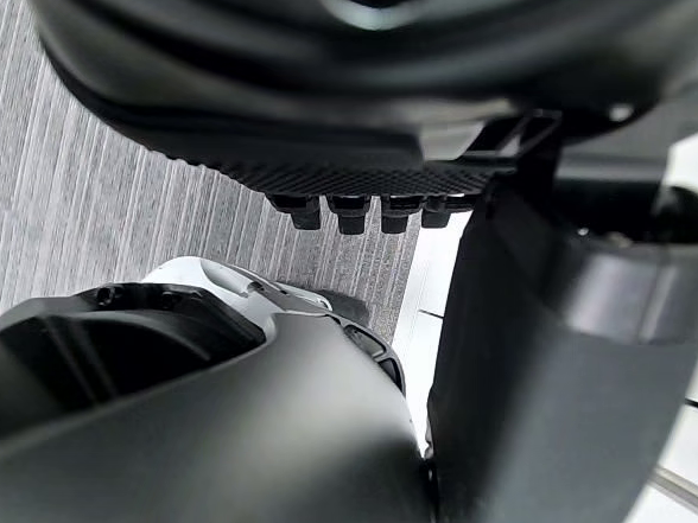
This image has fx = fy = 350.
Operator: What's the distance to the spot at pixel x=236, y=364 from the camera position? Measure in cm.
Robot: Around 8.0 cm.
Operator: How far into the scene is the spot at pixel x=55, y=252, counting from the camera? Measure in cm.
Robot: Estimated at 56.0 cm.
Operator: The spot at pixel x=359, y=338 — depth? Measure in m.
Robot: Depth: 0.205 m.
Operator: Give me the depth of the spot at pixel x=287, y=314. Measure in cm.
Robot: Roughly 14.2 cm.
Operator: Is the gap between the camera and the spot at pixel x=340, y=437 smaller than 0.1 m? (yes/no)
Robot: Yes
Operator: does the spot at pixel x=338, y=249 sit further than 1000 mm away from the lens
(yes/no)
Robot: No
